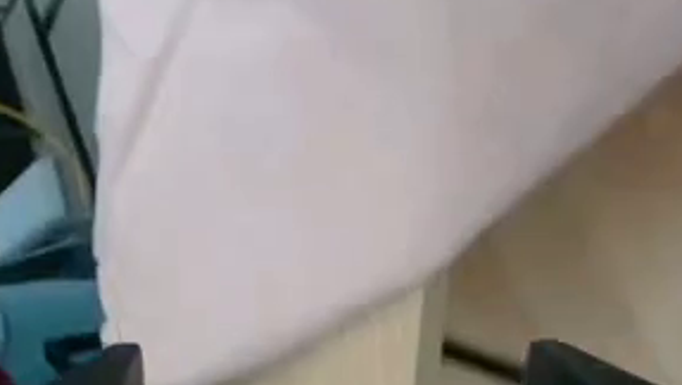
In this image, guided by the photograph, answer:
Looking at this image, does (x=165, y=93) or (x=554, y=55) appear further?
(x=165, y=93)

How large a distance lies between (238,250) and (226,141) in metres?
0.041

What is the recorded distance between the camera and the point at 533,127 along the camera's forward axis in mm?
209

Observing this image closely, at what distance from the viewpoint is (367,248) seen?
241mm

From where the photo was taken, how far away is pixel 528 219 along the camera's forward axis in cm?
36.6

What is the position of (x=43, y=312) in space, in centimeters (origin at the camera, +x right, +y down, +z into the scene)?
(-26.6, 10.7, 65.7)

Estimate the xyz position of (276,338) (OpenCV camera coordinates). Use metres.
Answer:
(-0.024, 0.054, 0.278)

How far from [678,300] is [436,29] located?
17.5cm

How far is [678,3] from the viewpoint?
0.206 m

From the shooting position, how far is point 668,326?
0.323 m

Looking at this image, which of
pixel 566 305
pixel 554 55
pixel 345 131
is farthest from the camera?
pixel 566 305

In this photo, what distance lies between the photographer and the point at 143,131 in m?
0.328

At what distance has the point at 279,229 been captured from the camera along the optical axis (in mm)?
271

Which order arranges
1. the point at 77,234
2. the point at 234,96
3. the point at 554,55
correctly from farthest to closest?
the point at 77,234
the point at 234,96
the point at 554,55

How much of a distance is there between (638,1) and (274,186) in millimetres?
125

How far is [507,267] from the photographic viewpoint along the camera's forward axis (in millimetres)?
375

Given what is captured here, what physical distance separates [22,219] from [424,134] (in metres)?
1.048

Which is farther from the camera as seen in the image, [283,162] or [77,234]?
[77,234]

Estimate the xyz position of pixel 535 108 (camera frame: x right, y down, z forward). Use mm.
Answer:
(50, -22, 209)

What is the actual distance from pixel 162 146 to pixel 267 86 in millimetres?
74

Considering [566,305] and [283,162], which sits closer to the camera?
[283,162]

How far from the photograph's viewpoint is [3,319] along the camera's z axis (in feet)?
2.096

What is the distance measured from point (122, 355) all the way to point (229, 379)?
213mm
